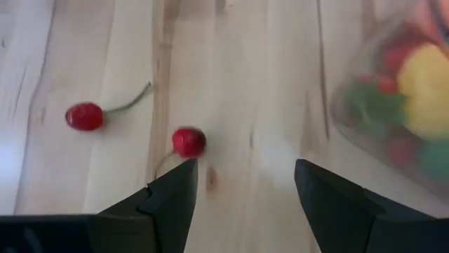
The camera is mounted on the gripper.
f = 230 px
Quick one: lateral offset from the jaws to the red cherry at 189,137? 3.4 centimetres to the left.
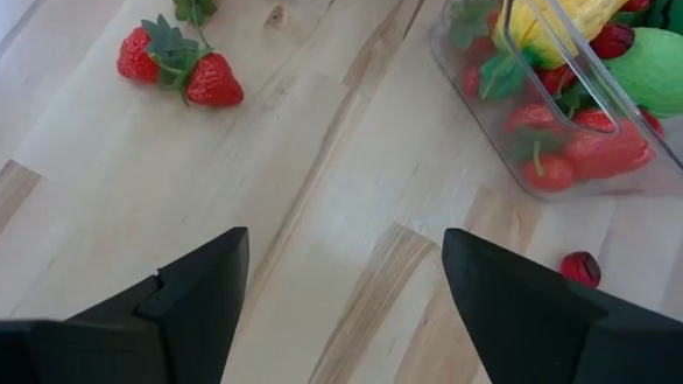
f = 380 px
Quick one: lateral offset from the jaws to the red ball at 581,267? 15.0 centimetres to the right.
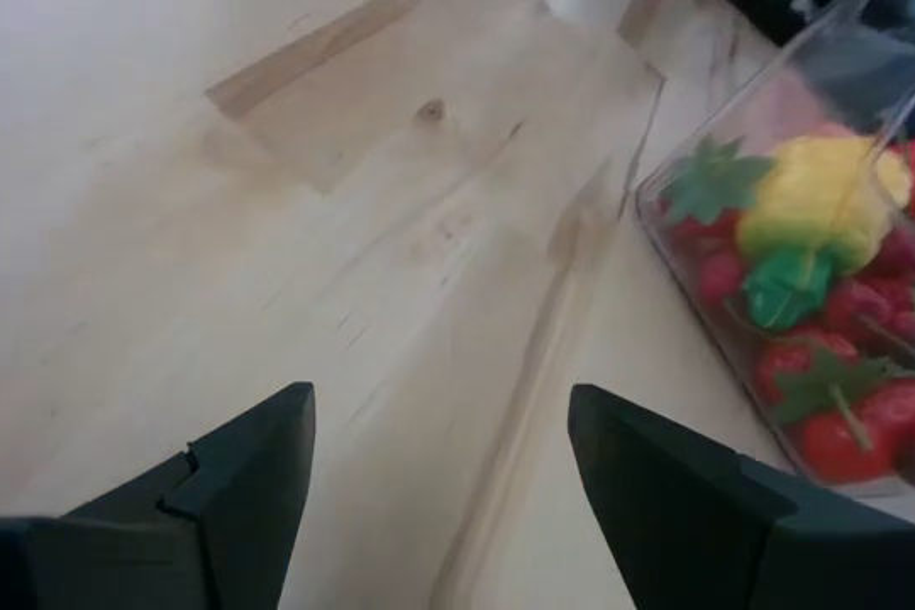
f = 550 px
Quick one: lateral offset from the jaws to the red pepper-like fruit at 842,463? 14.8 centimetres to the right.
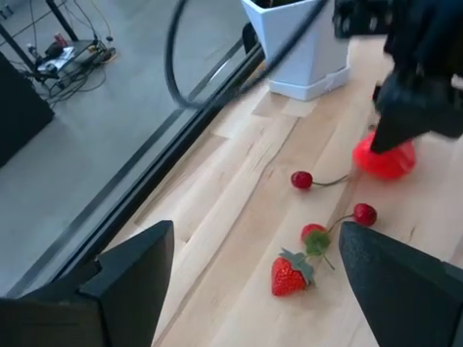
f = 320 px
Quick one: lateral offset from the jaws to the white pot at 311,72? 10.2 centimetres to the right.
